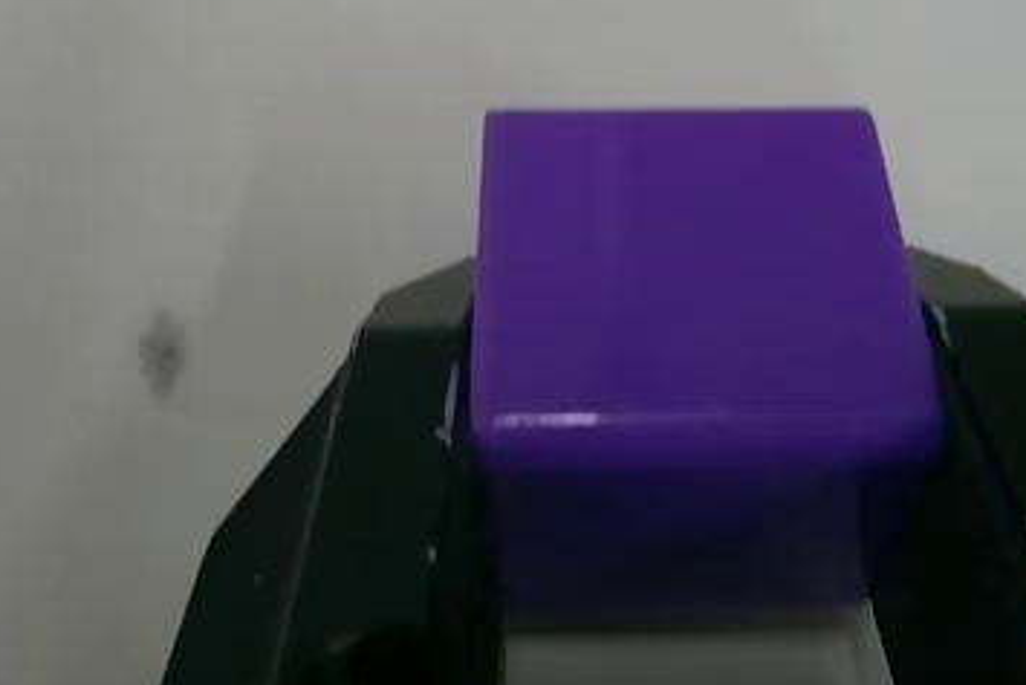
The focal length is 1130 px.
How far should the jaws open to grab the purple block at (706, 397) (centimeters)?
2.8 centimeters
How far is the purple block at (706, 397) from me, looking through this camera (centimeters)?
6.7 centimeters
